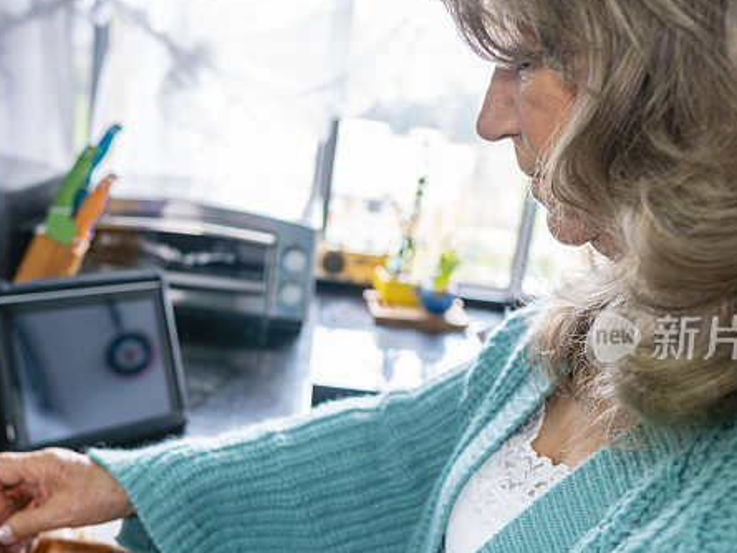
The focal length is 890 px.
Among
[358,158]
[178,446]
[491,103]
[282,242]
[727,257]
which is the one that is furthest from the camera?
[358,158]

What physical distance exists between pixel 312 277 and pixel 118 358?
62cm

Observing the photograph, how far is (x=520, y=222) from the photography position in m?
2.21

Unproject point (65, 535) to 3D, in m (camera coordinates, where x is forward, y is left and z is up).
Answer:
(0.84, 0.30, -0.26)

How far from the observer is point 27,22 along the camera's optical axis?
1.48 meters

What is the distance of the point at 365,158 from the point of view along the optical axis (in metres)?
2.14

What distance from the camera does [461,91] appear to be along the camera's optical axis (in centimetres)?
205

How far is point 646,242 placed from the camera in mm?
507

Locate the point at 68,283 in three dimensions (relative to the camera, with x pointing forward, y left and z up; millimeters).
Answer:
(1154, 400, -10)

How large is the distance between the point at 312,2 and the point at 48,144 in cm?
66

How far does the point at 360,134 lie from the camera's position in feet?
6.93

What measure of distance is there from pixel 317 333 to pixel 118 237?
0.44m

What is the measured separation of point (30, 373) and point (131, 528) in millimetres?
356

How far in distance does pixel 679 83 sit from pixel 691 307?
126mm

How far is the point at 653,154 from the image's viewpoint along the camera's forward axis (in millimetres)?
544

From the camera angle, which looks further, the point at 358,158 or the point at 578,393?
the point at 358,158

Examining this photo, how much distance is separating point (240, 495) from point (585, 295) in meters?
0.36

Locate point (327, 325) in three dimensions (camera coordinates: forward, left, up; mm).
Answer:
(1871, 89, -104)

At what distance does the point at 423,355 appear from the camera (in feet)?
5.71

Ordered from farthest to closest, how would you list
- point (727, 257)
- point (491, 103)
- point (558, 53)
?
point (491, 103) > point (558, 53) > point (727, 257)

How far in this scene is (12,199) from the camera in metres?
1.47

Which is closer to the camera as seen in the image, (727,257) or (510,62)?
(727,257)

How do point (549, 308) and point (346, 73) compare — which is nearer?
point (549, 308)
